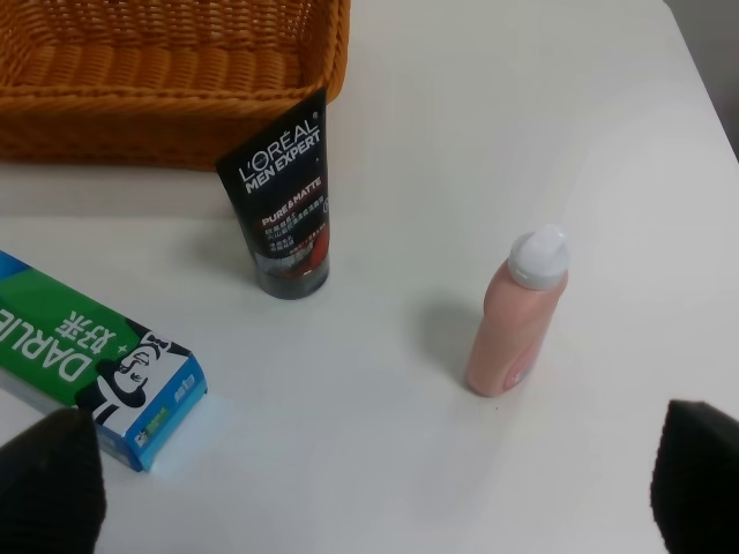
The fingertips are 25.3cm off the tabletop.
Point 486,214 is 0.0cm above the tabletop.
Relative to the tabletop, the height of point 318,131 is 11.0cm.
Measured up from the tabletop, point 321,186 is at 7.6cm.
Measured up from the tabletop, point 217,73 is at 1.8cm.
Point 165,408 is 2.8cm above the tabletop.
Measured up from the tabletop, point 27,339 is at 4.2cm.
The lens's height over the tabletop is 36.8cm.
